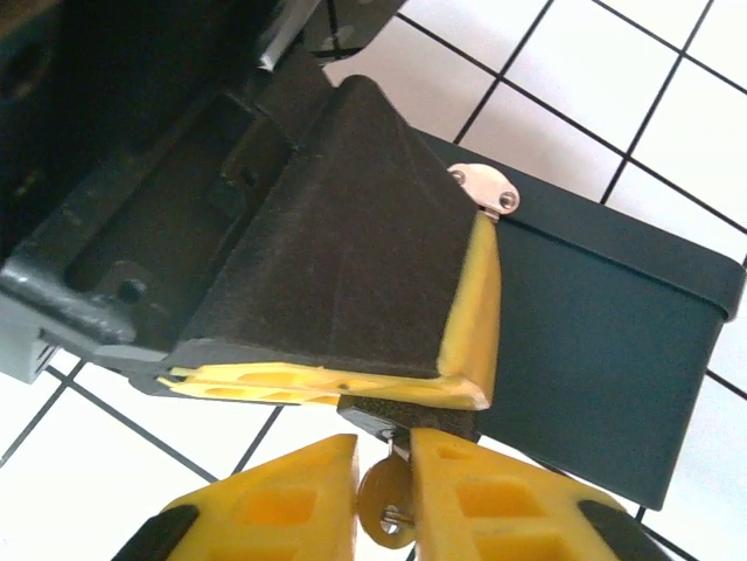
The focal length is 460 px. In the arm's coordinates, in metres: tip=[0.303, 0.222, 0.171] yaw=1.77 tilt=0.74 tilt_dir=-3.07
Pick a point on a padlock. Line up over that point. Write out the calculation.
Padlock: at (403, 416)
Where the gripper would land: (383, 455)
Error right in the image ≈ 0.004 m
Error up in the image ≈ 0.007 m
Image right, in the arm's axes = (cos(yaw), sin(yaw)) = (cos(1.77), sin(1.77)) = (-0.198, 0.980)
Image up, in the arm's axes = (-sin(yaw), cos(yaw)) = (-0.980, -0.198)
Move = error right × image right + error up × image up = 0.004 × (-0.198, 0.980) + 0.007 × (-0.980, -0.198) = (-0.008, 0.003) m
Goal = tip + move = (0.303, 0.222) + (-0.008, 0.003) = (0.295, 0.225) m
Distance to move = √((-0.008)² + 0.003²) = 0.009 m
Lined up before the move (within 0.02 m)? 0.009 < 0.02, so yes
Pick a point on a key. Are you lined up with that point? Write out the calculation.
Key: at (385, 514)
Where the gripper would land: (383, 455)
Error right in the image ≈ 0.000 m
Error up in the image ≈ -0.010 m
Image right, in the arm's axes = (cos(yaw), sin(yaw)) = (cos(1.77), sin(1.77)) = (-0.198, 0.980)
Image up, in the arm's axes = (-sin(yaw), cos(yaw)) = (-0.980, -0.198)
Move = error right × image right + error up × image up = 0.000 × (-0.198, 0.980) + (-0.010) × (-0.980, -0.198) = (0.010, 0.002) m
Goal = tip + move = (0.303, 0.222) + (0.010, 0.002) = (0.313, 0.224) m
Distance to move = √(0.010² + 0.002²) = 0.010 m
Lined up (within 0.02 m)? 0.010 < 0.02, so yes
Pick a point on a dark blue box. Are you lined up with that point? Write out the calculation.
Dark blue box: at (595, 339)
Where the gripper would land: (383, 455)
Error right in the image ≈ 0.067 m
Error up in the image ≈ 0.028 m
Image right, in the arm's axes = (cos(yaw), sin(yaw)) = (cos(1.77), sin(1.77)) = (-0.198, 0.980)
Image up, in the arm's axes = (-sin(yaw), cos(yaw)) = (-0.980, -0.198)
Move = error right × image right + error up × image up = 0.067 × (-0.198, 0.980) + 0.028 × (-0.980, -0.198) = (-0.041, 0.060) m
Goal = tip + move = (0.303, 0.222) + (-0.041, 0.060) = (0.262, 0.282) m
Distance to move = √((-0.041)² + 0.060²) = 0.073 m
Lined up (within 0.02 m)? 0.073 ≥ 0.02, so no
